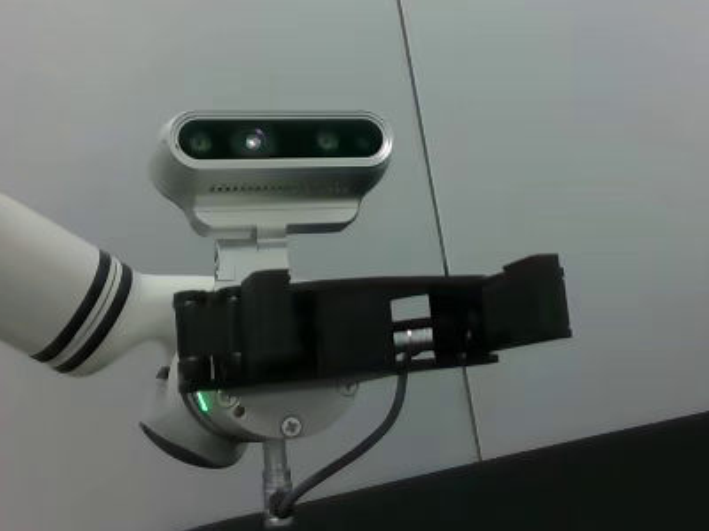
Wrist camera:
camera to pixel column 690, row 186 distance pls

Approx. 0.812 m.

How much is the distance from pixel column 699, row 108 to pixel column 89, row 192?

Approx. 0.455 m.

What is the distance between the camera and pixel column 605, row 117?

Approx. 0.797 m.

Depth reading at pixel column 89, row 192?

Approx. 0.773 m.

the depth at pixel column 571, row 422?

Approx. 0.830 m.

